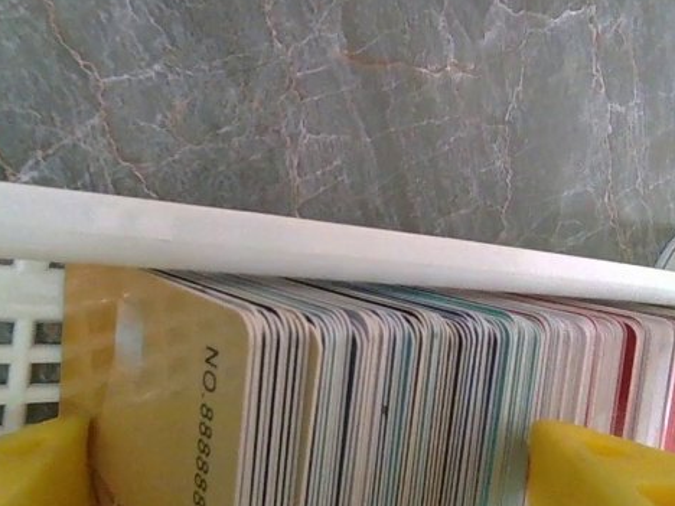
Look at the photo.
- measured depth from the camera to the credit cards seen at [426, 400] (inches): 3.2
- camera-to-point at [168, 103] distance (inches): 4.3
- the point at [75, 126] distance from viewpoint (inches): 3.9
